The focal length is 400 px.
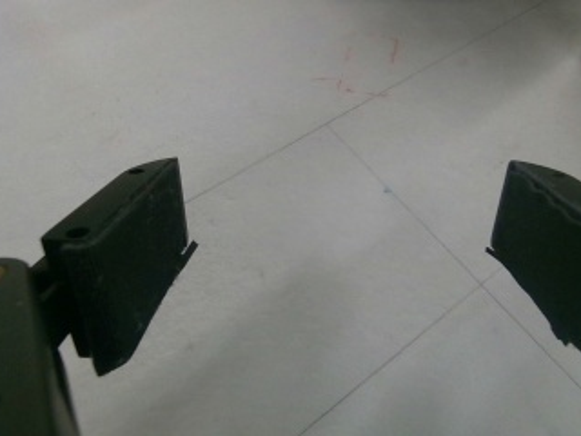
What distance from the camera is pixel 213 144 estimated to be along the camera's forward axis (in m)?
0.172

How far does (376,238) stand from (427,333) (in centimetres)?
3.8

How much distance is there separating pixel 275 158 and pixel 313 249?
1.75 inches

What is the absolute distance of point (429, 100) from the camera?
0.179m

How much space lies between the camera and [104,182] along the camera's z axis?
165mm

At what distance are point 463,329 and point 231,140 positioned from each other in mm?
118

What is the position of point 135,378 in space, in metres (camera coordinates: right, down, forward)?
(-0.049, 0.051, 0.127)

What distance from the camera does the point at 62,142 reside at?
176 millimetres

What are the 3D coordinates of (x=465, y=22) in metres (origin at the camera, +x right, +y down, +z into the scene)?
(0.093, -0.104, 0.203)

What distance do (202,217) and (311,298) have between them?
5.3 centimetres

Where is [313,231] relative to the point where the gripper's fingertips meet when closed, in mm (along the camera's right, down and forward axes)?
(-3, 10, 42)

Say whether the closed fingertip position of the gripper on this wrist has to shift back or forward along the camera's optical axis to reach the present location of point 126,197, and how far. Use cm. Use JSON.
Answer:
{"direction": "back", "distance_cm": 2.7}

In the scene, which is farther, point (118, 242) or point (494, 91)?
point (494, 91)

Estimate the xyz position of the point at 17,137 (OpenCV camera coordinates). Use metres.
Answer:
(-0.119, -0.035, 0.178)

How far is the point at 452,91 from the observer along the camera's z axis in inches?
7.10

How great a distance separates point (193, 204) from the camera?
6.19 inches

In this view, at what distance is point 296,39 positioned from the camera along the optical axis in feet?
0.665

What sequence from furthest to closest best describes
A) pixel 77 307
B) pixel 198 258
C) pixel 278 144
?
pixel 278 144
pixel 198 258
pixel 77 307

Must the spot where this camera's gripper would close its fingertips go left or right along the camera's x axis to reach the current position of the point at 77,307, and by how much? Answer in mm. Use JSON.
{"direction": "left", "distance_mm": 48}

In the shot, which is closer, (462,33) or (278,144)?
(278,144)

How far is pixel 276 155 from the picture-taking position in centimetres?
16.7

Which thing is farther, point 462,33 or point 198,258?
point 462,33

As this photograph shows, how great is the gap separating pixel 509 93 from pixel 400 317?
122mm

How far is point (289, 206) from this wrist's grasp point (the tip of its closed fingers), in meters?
0.049

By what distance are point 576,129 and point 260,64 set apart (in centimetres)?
14.9

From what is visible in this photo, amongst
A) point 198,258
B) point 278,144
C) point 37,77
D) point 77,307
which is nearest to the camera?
point 77,307

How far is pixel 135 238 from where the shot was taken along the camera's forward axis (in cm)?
7.8
